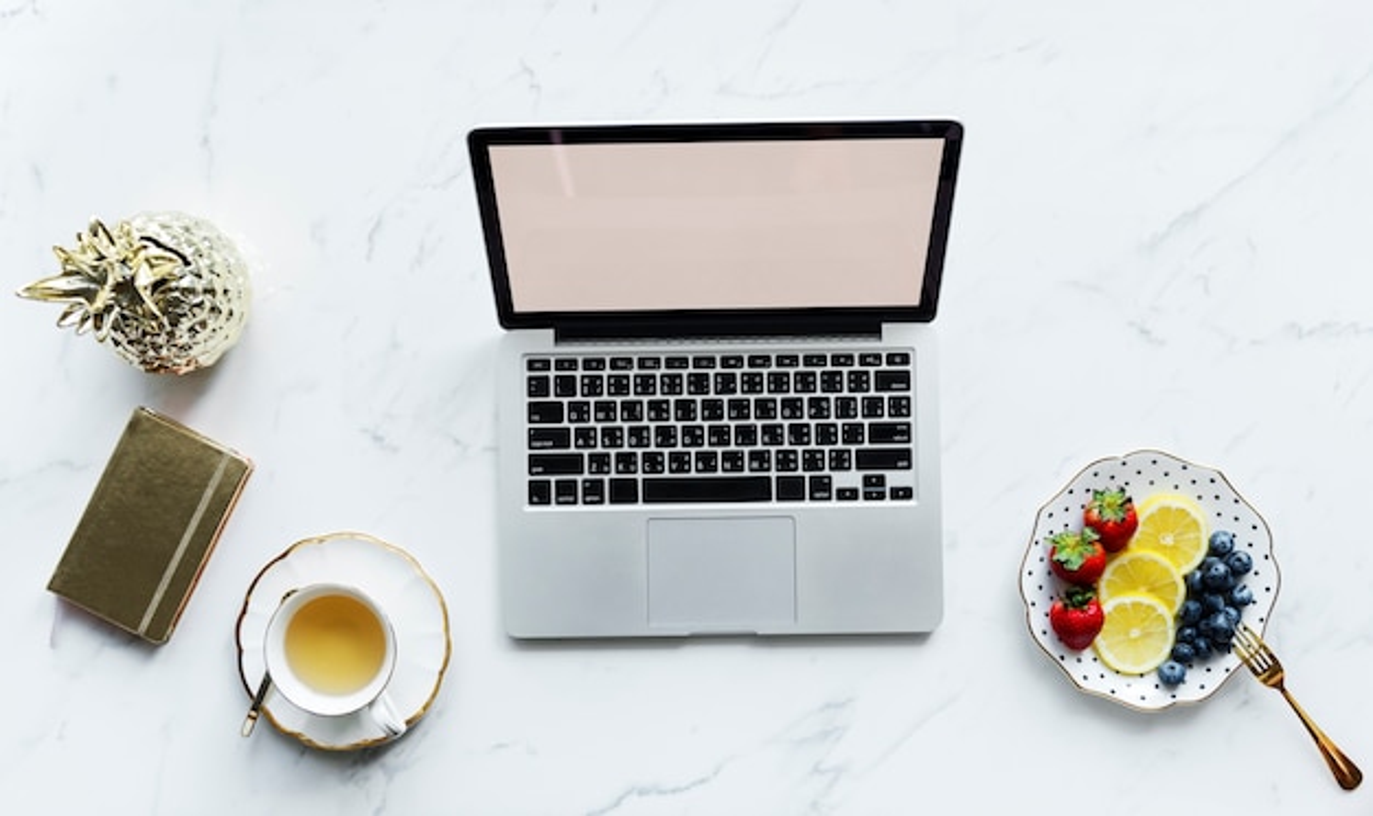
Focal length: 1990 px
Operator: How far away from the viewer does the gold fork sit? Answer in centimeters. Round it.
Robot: It's roughly 140 cm from the lens.
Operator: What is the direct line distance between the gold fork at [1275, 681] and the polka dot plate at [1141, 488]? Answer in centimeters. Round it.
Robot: The distance is about 16 cm.
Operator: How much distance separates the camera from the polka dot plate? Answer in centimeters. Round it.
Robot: Its depth is about 141 cm.
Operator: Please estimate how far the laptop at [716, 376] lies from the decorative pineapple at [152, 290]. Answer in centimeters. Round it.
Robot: It comes to 39 cm.
